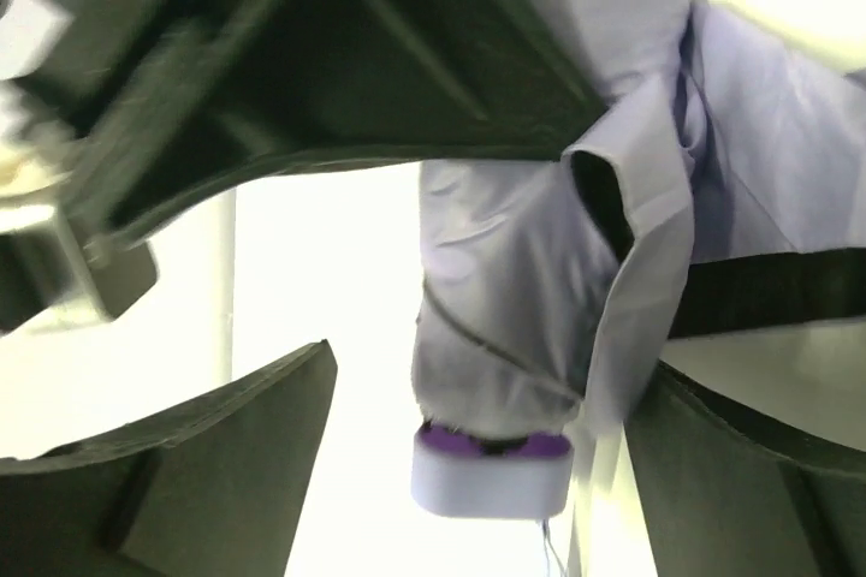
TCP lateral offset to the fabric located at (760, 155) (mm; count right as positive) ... +72
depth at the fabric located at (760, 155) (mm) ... 130
